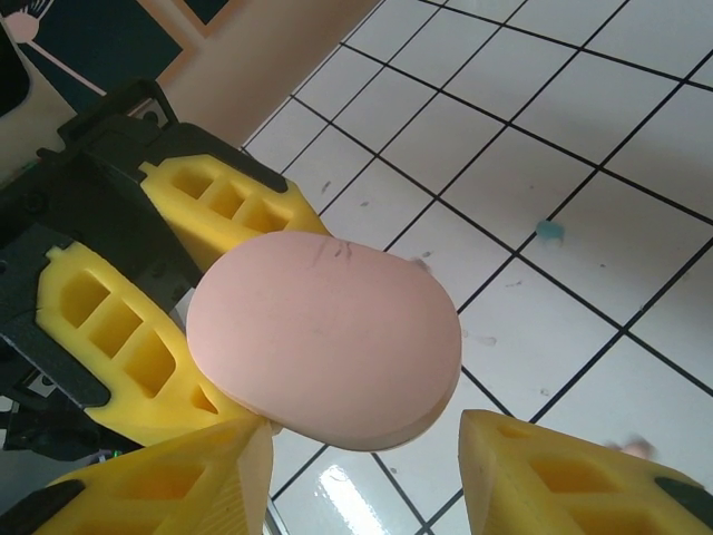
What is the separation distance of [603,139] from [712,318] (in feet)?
0.557

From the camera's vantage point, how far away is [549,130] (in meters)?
0.403

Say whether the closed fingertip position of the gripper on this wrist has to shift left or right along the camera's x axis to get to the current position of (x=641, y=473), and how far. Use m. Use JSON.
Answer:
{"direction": "right", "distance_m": 0.039}

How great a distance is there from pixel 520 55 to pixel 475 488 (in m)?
0.482

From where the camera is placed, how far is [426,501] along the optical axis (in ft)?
1.064

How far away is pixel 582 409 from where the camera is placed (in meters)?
0.302

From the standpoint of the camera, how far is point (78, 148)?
0.128 m

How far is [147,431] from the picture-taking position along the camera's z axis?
9.4 centimetres

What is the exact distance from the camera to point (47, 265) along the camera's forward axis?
0.333 feet

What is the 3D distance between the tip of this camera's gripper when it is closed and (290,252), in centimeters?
4.2

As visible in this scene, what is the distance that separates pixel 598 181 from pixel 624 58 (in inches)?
5.19

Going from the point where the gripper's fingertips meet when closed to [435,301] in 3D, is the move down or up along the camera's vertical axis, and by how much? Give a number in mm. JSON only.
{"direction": "up", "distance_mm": 29}

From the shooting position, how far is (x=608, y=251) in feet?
1.105

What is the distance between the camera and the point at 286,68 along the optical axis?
2.145 feet

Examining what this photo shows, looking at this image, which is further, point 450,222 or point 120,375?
point 450,222

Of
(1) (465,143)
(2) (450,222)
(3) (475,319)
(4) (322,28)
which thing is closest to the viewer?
(3) (475,319)

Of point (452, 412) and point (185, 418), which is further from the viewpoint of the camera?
point (452, 412)

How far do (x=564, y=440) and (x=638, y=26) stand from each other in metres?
0.476

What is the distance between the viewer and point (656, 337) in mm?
299

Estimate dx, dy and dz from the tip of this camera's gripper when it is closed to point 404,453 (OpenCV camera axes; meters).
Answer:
(0.036, 0.108, 0.252)

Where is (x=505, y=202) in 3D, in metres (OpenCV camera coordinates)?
(0.134, -0.063, 0.394)

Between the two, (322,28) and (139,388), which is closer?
(139,388)

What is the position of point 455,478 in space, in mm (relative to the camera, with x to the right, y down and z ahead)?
(73, 151, 321)

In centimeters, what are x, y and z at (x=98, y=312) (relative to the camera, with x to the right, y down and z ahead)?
(-6.0, 0.9, 10.2)

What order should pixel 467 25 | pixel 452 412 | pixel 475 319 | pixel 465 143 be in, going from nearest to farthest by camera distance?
pixel 452 412 → pixel 475 319 → pixel 465 143 → pixel 467 25

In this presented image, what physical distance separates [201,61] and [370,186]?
0.322 m
